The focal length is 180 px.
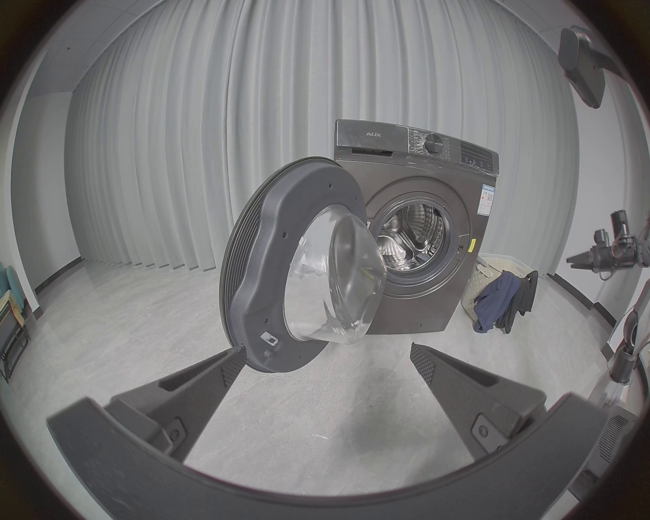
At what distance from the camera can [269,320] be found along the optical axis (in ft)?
0.794

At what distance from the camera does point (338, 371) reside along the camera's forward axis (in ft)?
2.017

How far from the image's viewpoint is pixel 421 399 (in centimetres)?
48.2

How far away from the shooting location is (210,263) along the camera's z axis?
1237 mm

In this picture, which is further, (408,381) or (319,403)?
(408,381)

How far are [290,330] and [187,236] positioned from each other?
1.379 m

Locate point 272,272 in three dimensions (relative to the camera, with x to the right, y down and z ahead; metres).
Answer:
(-0.068, 0.016, 0.223)

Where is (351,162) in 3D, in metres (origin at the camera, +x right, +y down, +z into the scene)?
(0.078, -0.287, 0.477)

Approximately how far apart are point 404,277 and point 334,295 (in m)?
0.487

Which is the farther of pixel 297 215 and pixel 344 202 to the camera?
pixel 344 202

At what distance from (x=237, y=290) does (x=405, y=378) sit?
70.3 centimetres

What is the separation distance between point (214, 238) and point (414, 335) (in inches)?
53.33

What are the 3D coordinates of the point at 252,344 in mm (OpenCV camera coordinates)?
(-101, 119, 221)

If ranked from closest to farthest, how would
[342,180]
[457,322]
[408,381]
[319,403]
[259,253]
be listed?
1. [259,253]
2. [342,180]
3. [319,403]
4. [408,381]
5. [457,322]

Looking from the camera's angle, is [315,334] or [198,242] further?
[198,242]

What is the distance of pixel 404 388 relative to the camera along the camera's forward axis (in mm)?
534

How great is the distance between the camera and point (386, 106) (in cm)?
78.0

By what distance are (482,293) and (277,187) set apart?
3.436ft

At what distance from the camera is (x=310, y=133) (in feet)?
2.911

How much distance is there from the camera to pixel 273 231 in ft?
0.697

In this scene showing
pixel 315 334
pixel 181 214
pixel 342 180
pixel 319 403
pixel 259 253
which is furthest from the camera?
pixel 181 214

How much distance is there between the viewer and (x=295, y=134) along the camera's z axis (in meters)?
0.848

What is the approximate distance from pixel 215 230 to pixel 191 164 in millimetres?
492
